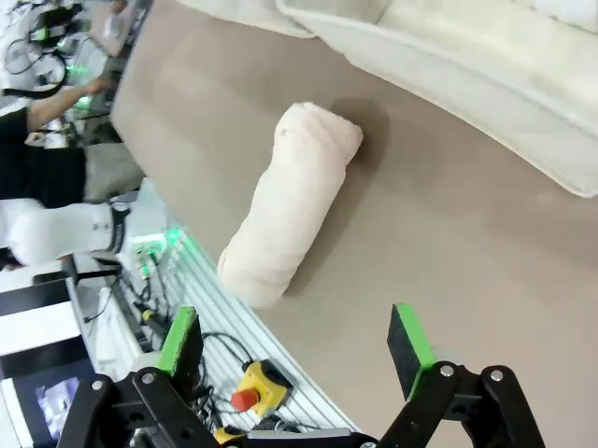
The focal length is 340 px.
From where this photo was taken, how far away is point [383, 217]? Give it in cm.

approximately 31 centimeters

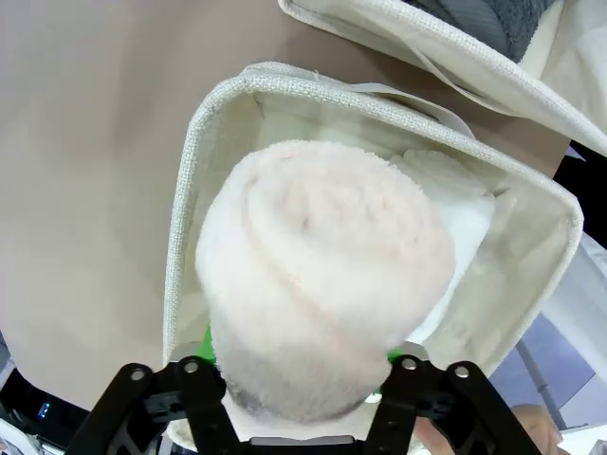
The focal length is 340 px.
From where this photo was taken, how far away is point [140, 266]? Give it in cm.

approximately 30 centimeters

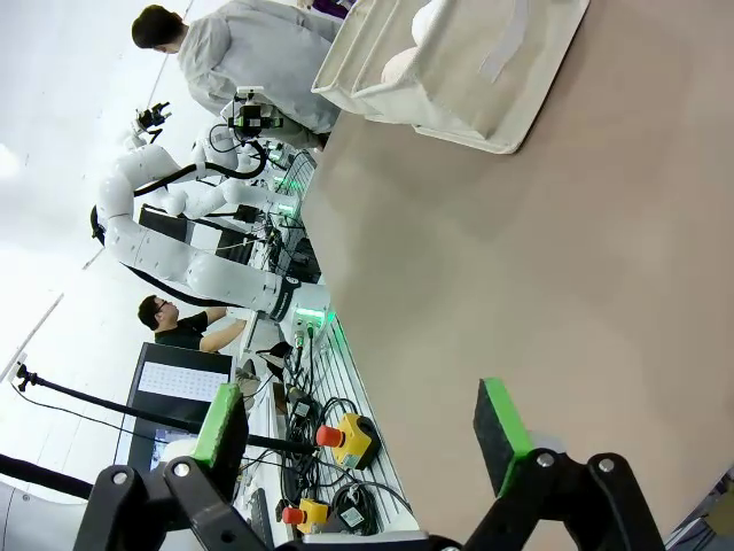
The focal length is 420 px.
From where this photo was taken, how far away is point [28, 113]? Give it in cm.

approximately 337 centimeters

